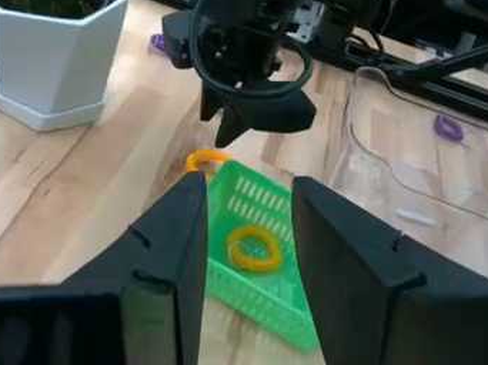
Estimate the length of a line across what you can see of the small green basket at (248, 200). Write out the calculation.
True size ≈ 15.0 cm
Edge pixels: (234, 162), (264, 327)
Size in pixels = √((264 - 234)² + (327 - 162)²) = 168 px
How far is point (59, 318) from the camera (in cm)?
3.6
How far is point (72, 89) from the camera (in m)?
0.48
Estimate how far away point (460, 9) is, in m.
1.02
